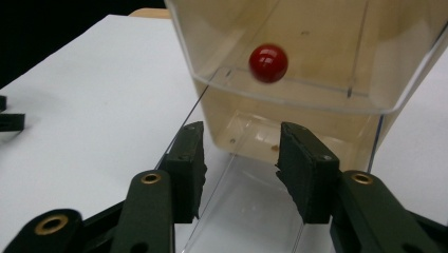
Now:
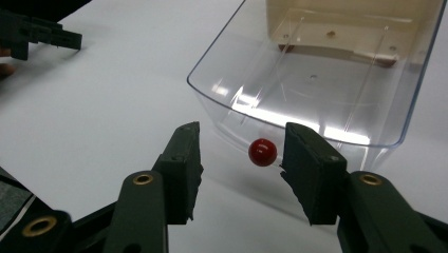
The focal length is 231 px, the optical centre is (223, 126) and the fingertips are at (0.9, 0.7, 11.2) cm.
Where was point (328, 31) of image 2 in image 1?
[272, 144]
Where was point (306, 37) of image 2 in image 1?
[251, 149]
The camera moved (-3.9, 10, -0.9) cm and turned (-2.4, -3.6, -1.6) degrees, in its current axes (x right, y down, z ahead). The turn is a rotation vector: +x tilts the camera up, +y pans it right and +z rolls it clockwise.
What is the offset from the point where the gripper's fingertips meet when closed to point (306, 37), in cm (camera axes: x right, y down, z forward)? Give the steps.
Same point in image 1: (251, 149)
Lens distortion: small
Without the rotation = (251, 149) rotated by (2.4, 3.6, 1.6) degrees = (265, 140)
Parallax in y = 140 - 37 = 103 px
Pixels from centre = 140 - 126 = 14 px
Depth = (focal length * move down - pixels from centre * move ahead) / parallax = (231 * 10 - 14 * (-0.9)) / 103 = (2310 - (-12.6)) / 103 = 2322.6 / 103 = 22.5 cm
Right of the camera ~ 8.2 cm
Down from the camera ~ -8.8 cm
Offset = (right, down, depth) - fingertips = (8.2, -8.8, 22.5) - (0.9, 0.7, 11.2) = (7.3, -9.5, 11.3) cm
If I closed now, would that point be between the fingertips? no
